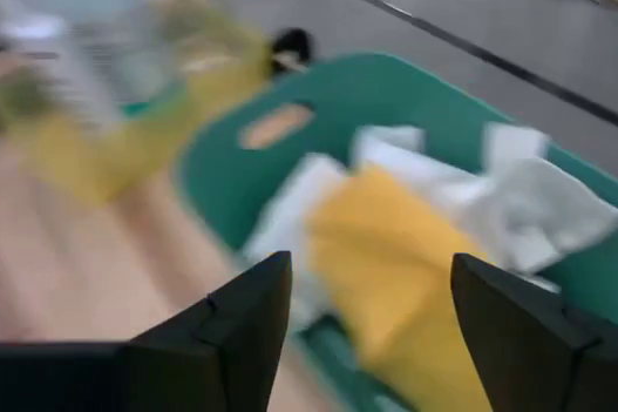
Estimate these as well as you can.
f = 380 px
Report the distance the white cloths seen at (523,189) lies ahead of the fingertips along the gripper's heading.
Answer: Roughly 12.3 centimeters ahead of the tips.
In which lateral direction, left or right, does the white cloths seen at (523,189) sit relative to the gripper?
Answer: For the white cloths seen at (523,189), it's right.
